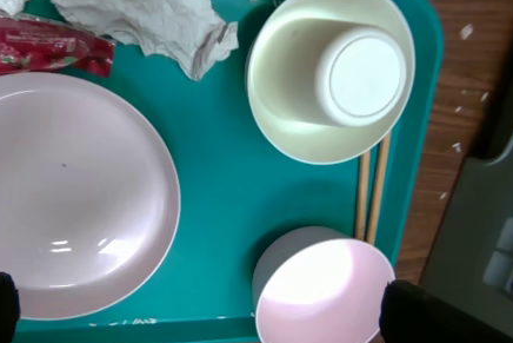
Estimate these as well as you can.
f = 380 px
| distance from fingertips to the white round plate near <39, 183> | 21.7 cm |
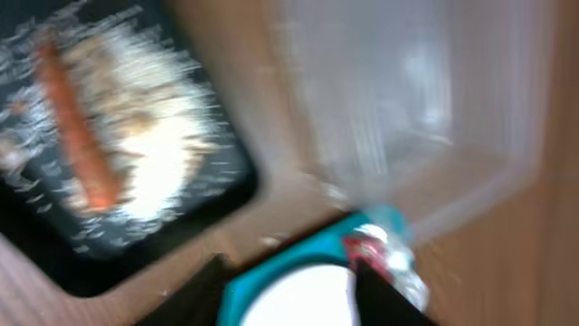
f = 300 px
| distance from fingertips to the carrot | 20.0 cm |
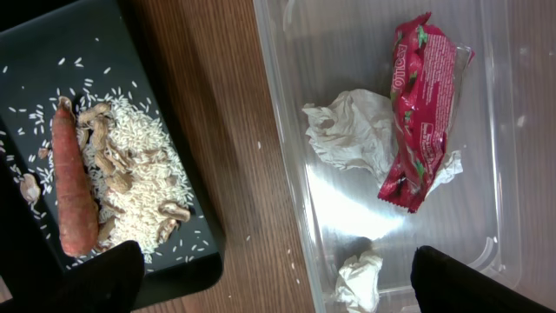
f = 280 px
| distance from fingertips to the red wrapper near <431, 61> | 17.5 cm |
